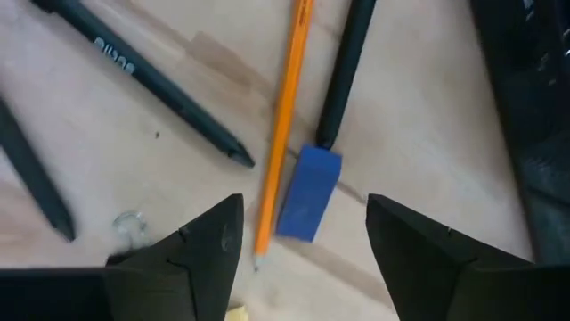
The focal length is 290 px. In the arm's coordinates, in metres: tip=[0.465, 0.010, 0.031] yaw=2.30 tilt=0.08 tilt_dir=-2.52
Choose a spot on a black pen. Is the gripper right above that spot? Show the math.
Black pen: pixel (19, 151)
Going straight down, the gripper lands at: (304, 176)
Error right in the image ≈ -0.136 m
Error up in the image ≈ 0.014 m
Image right, in the arm's axes = (cos(yaw), sin(yaw)) = (cos(2.30), sin(2.30)) = (-0.666, 0.746)
Image up, in the arm's axes = (-sin(yaw), cos(yaw)) = (-0.746, -0.666)
Move = error right × image right + error up × image up = -0.136 × (-0.666, 0.746) + 0.014 × (-0.746, -0.666) = (0.080, -0.111) m
Target = tip + move = (0.465, 0.010) + (0.080, -0.111) = (0.545, -0.101) m
Distance to move = √(0.080² + (-0.111)²) = 0.137 m
Lined up (within 0.02 m)? 0.137 ≥ 0.02, so no
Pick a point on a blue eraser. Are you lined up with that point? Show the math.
Blue eraser: pixel (319, 163)
Going straight down, the gripper lands at: (304, 176)
Error right in the image ≈ 0.007 m
Error up in the image ≈ 0.007 m
Image right, in the arm's axes = (cos(yaw), sin(yaw)) = (cos(2.30), sin(2.30)) = (-0.666, 0.746)
Image up, in the arm's axes = (-sin(yaw), cos(yaw)) = (-0.746, -0.666)
Move = error right × image right + error up × image up = 0.007 × (-0.666, 0.746) + 0.007 × (-0.746, -0.666) = (-0.010, 0.001) m
Target = tip + move = (0.465, 0.010) + (-0.010, 0.001) = (0.455, 0.011) m
Distance to move = √((-0.010)² + 0.001²) = 0.010 m
Lined up (within 0.02 m)? 0.010 < 0.02, so yes
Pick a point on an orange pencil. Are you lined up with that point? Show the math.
Orange pencil: pixel (286, 101)
Going straight down, the gripper lands at: (304, 176)
Error right in the image ≈ -0.010 m
Error up in the image ≈ 0.037 m
Image right, in the arm's axes = (cos(yaw), sin(yaw)) = (cos(2.30), sin(2.30)) = (-0.666, 0.746)
Image up, in the arm's axes = (-sin(yaw), cos(yaw)) = (-0.746, -0.666)
Move = error right × image right + error up × image up = -0.010 × (-0.666, 0.746) + 0.037 × (-0.746, -0.666) = (-0.021, -0.032) m
Target = tip + move = (0.465, 0.010) + (-0.021, -0.032) = (0.444, -0.022) m
Distance to move = √((-0.021)² + (-0.032)²) = 0.038 m
Lined up (within 0.02 m)? 0.038 ≥ 0.02, so no
